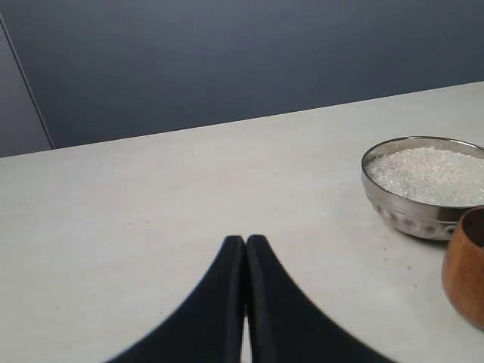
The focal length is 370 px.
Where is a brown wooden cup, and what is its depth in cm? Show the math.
Location: (463, 268)
Endpoints: (462, 215), (462, 315)
Span in pixels = 315 - 215 = 100 px
Actual span: about 7.6 cm
Distance = focal length * actual span / span in pixels = 370 * 7.6 / 100 = 28.1 cm
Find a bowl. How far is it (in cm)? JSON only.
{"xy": [419, 219], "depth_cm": 33.8}
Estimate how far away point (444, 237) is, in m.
0.346
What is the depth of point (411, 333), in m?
0.292
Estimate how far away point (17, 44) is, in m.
0.824
